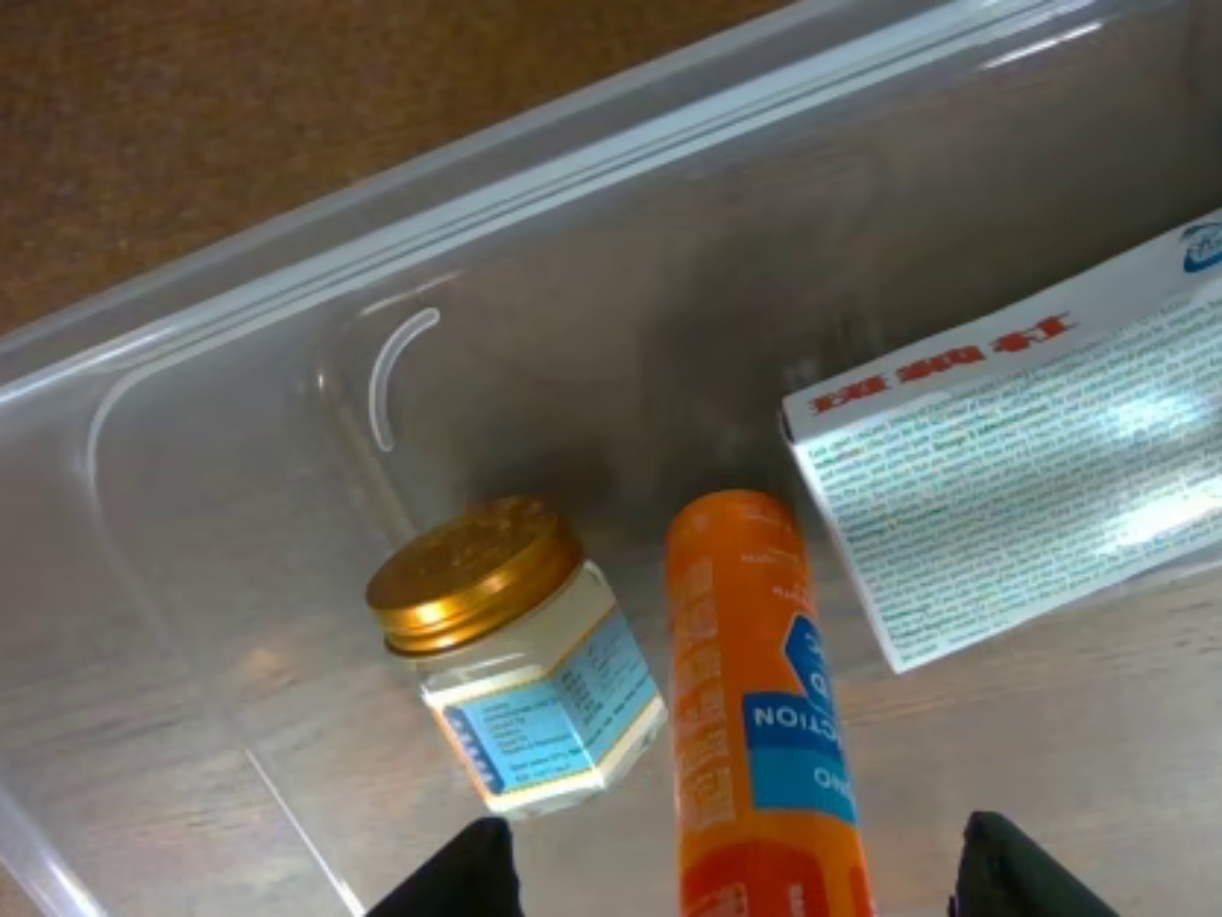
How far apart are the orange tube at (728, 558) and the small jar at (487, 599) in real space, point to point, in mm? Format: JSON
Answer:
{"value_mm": 42}
